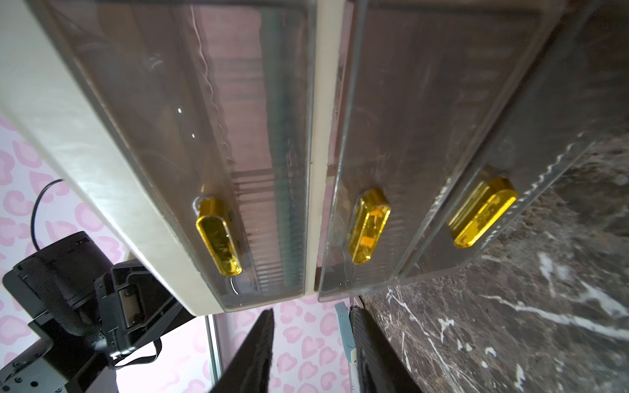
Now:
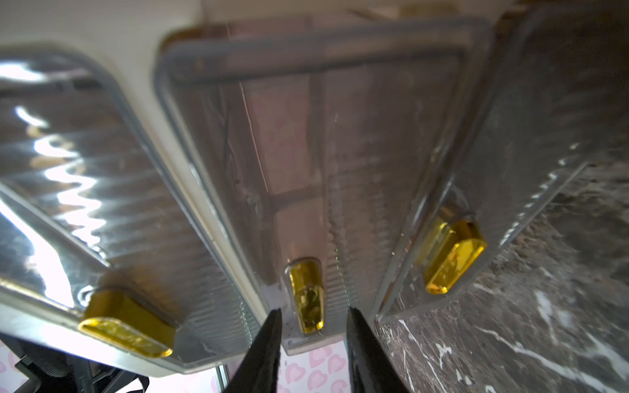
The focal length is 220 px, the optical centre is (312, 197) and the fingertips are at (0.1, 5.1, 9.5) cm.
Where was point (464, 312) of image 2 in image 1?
[469, 284]
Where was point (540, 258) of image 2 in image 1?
[545, 224]
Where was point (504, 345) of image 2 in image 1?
[506, 306]
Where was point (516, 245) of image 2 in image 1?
[524, 215]
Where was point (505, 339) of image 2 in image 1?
[508, 300]
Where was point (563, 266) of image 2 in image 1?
[565, 227]
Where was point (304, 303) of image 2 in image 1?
[368, 223]
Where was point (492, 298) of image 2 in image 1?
[498, 266]
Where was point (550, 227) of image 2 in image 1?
[556, 196]
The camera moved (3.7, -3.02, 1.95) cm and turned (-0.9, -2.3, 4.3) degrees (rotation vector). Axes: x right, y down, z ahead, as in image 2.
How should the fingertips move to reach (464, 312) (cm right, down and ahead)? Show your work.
In image 1: (469, 284)
Lens distortion: small
With the camera's turn undone = (469, 284) rotated by (0.9, 2.3, -4.3) degrees = (488, 270)
Parallax in y = 270 - 312 = -42 px
Pixels from centre = 270 - 197 = 73 px
Depth = (focal length * move down - pixels from centre * move ahead) / parallax = (220 * (-3.02) - 73 * 1.95) / (-42) = (-664.4 - 142.35) / (-42) = -806.75 / (-42) = 19.2 cm
Right of the camera: about 13.3 cm
Down from the camera: about 9.4 cm
From the fingertips = (right, down, depth) - fingertips = (13.3, 9.4, 19.2) - (0.1, 5.1, 9.5) = (13.2, 4.3, 9.7) cm
Between the fingers? no
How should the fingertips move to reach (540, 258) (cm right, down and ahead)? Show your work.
In image 1: (545, 224)
Lens distortion: small
With the camera's turn undone = (545, 224) rotated by (0.9, 2.3, -4.3) degrees = (566, 203)
Parallax in y = 203 - 258 = -55 px
Pixels from centre = 203 - 197 = 6 px
Depth = (focal length * move down - pixels from centre * move ahead) / parallax = (220 * (-3.02) - 6 * 1.95) / (-55) = (-664.4 - 11.7) / (-55) = -676.1 / (-55) = 12.3 cm
Right of the camera: about 12.8 cm
Down from the camera: about 3.2 cm
From the fingertips = (right, down, depth) - fingertips = (12.8, 3.2, 12.3) - (0.1, 5.1, 9.5) = (12.7, -1.9, 2.8) cm
Between the fingers? no
